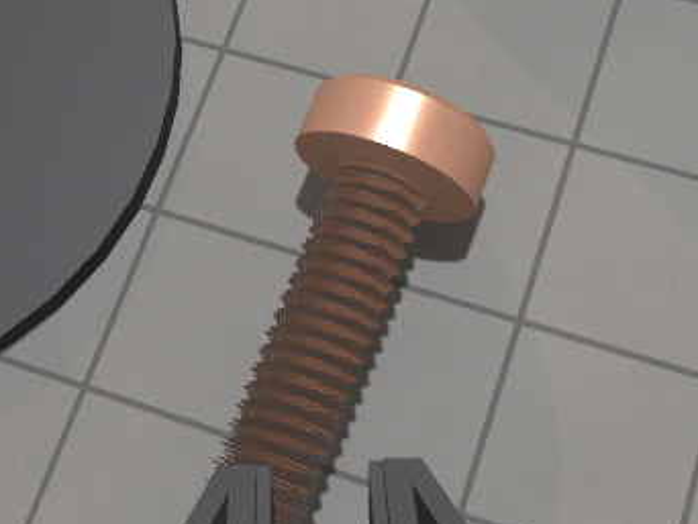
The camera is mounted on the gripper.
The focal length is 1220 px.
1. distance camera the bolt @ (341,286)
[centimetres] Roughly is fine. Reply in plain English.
Approximately 14 cm.
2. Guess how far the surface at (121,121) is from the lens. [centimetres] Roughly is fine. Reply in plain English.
Depth: 16 cm.
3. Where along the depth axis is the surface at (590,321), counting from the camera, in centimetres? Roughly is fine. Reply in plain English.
Its depth is about 15 cm.
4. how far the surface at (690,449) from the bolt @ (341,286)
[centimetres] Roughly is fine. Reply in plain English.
Somewhere around 4 cm.
